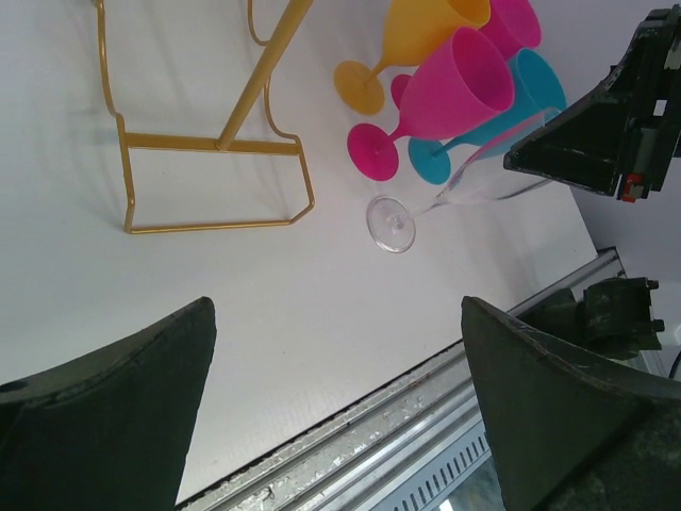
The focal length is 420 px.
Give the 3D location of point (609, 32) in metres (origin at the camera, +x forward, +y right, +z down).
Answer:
(0.681, 0.441, -0.372)

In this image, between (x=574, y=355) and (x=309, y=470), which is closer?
(x=574, y=355)

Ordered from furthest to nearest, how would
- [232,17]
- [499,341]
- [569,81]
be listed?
[569,81] → [232,17] → [499,341]

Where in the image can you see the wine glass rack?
[208,145]

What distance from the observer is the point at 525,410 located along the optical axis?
0.098 m

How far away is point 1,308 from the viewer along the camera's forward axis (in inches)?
10.77

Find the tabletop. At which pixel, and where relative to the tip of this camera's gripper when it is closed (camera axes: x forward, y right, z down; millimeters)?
(265, 319), offset (221, -68, 38)

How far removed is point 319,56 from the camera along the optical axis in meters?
0.492

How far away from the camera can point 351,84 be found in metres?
0.506

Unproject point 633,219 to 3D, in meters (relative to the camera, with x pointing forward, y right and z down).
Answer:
(0.724, 0.513, -0.064)

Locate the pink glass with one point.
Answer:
[457,91]

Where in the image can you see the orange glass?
[427,28]

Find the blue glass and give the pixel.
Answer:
[526, 91]

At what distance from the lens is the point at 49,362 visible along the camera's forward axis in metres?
0.280

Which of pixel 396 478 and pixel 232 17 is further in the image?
pixel 232 17

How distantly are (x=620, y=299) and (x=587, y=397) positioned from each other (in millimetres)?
478

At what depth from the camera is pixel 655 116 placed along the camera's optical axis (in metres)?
0.241

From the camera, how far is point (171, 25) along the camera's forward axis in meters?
0.397

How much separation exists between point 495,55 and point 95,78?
0.357 m

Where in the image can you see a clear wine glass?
(484, 176)

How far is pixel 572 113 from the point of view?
27.2 centimetres

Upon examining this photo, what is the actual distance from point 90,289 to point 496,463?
0.982ft

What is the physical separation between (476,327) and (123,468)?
10.3 cm
